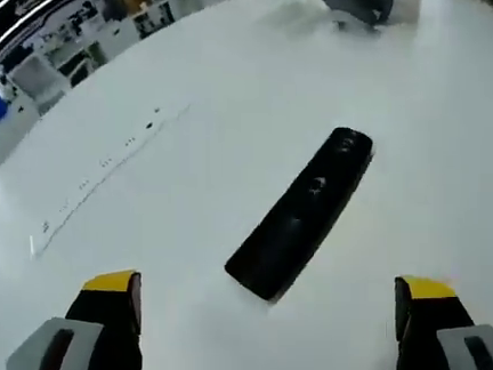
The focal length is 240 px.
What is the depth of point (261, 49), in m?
0.395
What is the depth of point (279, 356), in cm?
11.0
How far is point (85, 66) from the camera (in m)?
1.302
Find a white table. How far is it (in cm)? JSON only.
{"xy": [466, 149], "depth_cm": 18.5}
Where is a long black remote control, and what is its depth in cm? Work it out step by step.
Pixel: (301, 211)
Opposite edges: (284, 194), (329, 231)
Span in pixels = sqrt((329 - 284)**2 + (231 - 194)**2) = 58 px
Actual span ~ 4.3 cm
Depth = focal length * actual span / span in pixels = 240 * 4.3 / 58 = 17.8 cm
